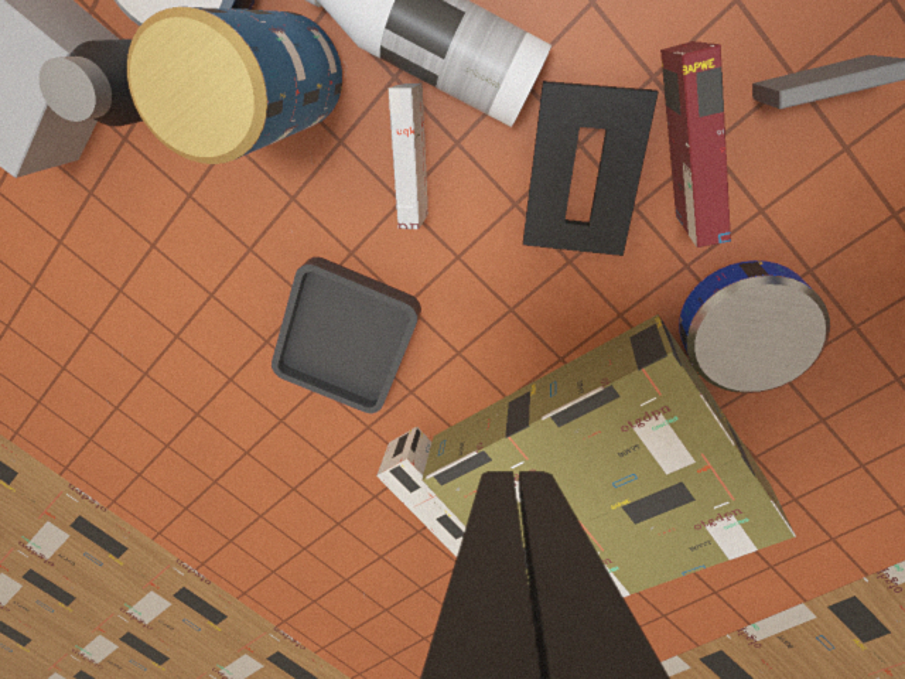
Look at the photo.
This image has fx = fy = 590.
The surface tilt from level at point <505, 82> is 5°.
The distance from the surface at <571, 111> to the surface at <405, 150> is 4.0 in.
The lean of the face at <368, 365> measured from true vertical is 90°.
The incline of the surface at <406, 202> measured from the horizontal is 0°.
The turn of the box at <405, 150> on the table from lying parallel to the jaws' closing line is 88°.
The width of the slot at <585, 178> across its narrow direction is 0.6 in.
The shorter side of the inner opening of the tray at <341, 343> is 3.2 in.
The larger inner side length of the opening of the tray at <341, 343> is 3.7 in.
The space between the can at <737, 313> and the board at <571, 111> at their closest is 2.1 in.
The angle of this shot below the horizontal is 61°.
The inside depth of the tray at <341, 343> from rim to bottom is 0.4 in.
